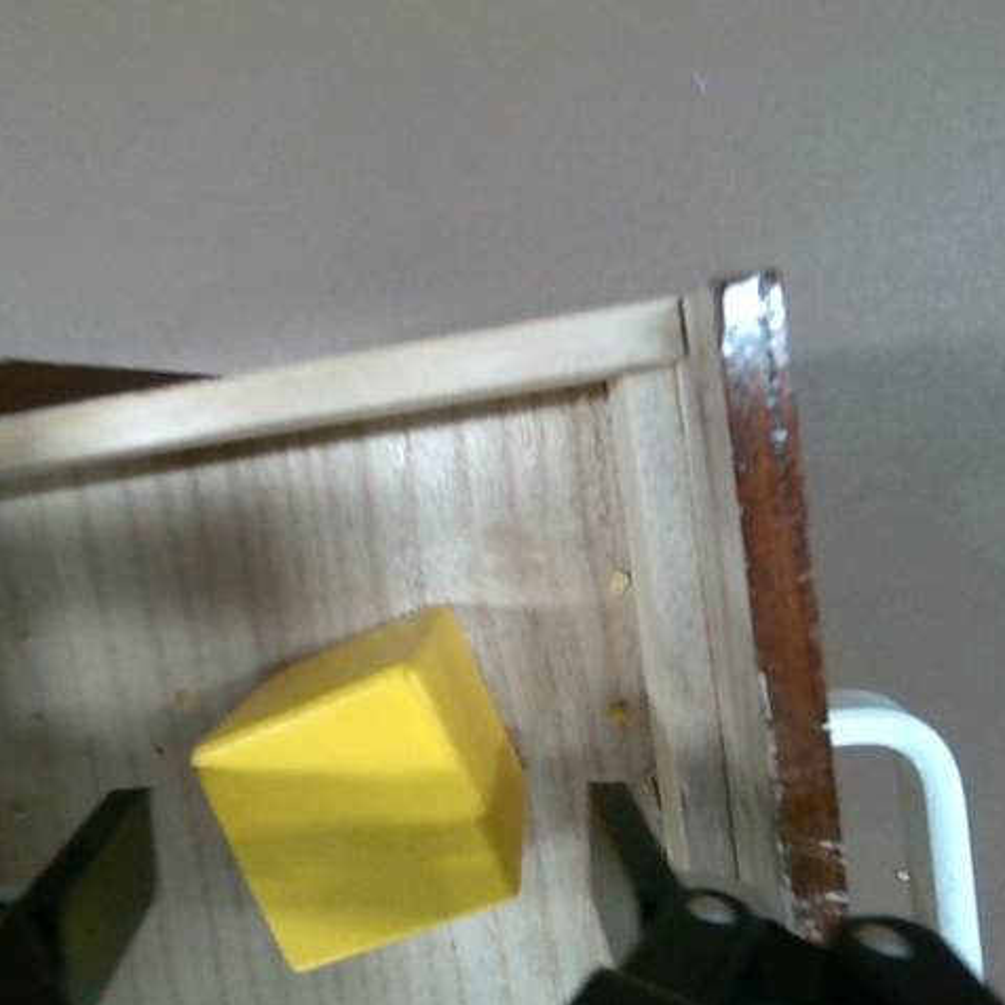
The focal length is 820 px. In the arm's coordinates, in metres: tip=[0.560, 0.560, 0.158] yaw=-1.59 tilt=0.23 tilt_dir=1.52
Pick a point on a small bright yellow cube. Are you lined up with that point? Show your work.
Small bright yellow cube: pixel (368, 813)
Going straight down, the gripper lands at: (371, 807)
Error right in the picture ~ 0.006 m
Error up in the picture ~ 0.009 m
Picture right, in the arm's axes = (cos(yaw), sin(yaw)) = (cos(-1.59), sin(-1.59)) = (-0.019, -1.000)
Picture up, in the arm's axes = (-sin(yaw), cos(yaw)) = (1.000, -0.019)
Move = error right * picture right + error up * picture up = 0.006 * (-0.019, -1.000) + 0.009 * (1.000, -0.019) = (0.009, -0.006) m
Target = tip + move = (0.560, 0.560) + (0.009, -0.006) = (0.569, 0.554) m
Distance to move = sqrt(0.009**2 + (-0.006)**2) = 0.011 m
Lined up (within 0.02 m)? 0.011 < 0.02, so yes
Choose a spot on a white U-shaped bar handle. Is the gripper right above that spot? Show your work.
White U-shaped bar handle: pixel (949, 816)
Going straight down, the gripper lands at: (371, 807)
Error right in the picture ~ 0.110 m
Error up in the picture ~ 0.002 m
Picture right, in the arm's axes = (cos(yaw), sin(yaw)) = (cos(-1.59), sin(-1.59)) = (-0.019, -1.000)
Picture up, in the arm's axes = (-sin(yaw), cos(yaw)) = (1.000, -0.019)
Move = error right * picture right + error up * picture up = 0.110 * (-0.019, -1.000) + 0.002 * (1.000, -0.019) = (0.000, -0.110) m
Target = tip + move = (0.560, 0.560) + (0.000, -0.110) = (0.560, 0.450) m
Distance to move = sqrt(0.000**2 + (-0.110)**2) = 0.110 m
Lined up (within 0.02 m)? 0.110 >= 0.02, so no
